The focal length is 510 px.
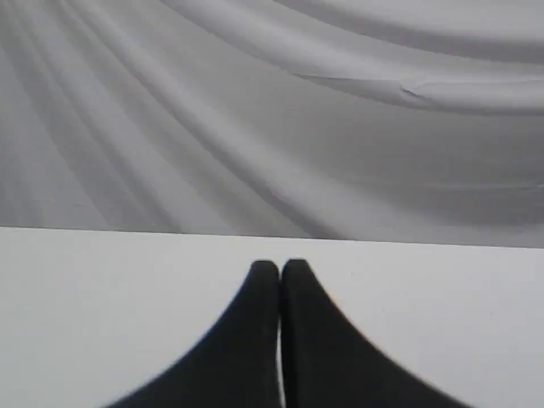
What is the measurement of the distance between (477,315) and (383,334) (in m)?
0.112

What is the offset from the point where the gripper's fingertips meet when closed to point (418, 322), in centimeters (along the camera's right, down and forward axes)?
(15.2, 10.2, 42.4)

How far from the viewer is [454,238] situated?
50.94 inches

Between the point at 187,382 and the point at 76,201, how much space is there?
1.224m

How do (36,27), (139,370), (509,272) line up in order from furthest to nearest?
(36,27), (509,272), (139,370)

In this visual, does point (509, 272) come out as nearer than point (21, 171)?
Yes

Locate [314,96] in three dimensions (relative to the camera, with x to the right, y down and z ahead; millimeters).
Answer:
(96, -244, 1146)

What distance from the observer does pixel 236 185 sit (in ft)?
4.055

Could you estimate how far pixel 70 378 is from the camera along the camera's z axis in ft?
1.553

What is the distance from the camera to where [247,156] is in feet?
3.947

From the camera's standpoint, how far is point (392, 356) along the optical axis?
49.5 cm

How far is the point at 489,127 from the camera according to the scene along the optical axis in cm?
115.7

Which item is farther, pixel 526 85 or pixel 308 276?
pixel 526 85

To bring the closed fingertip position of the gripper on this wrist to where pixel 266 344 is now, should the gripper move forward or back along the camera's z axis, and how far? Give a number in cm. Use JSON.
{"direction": "back", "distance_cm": 4.3}

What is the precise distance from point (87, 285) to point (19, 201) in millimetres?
702

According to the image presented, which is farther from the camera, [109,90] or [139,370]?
[109,90]

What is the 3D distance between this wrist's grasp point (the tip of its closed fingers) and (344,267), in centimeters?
55.5

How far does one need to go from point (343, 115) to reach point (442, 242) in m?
0.423

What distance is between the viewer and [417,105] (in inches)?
44.95

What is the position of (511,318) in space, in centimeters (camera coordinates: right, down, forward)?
(25.3, 12.1, 55.0)

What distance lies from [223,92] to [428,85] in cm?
46.0

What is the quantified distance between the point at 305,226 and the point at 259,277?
46.60 inches

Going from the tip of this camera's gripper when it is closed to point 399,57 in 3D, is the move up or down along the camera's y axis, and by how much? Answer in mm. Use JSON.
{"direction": "up", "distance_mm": 343}

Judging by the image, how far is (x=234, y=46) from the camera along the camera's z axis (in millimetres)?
1115

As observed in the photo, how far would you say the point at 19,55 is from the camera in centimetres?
109.0

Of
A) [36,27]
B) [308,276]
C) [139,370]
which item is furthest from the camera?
[36,27]

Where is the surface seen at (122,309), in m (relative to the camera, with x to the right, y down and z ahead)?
(-0.166, 0.117, 0.578)
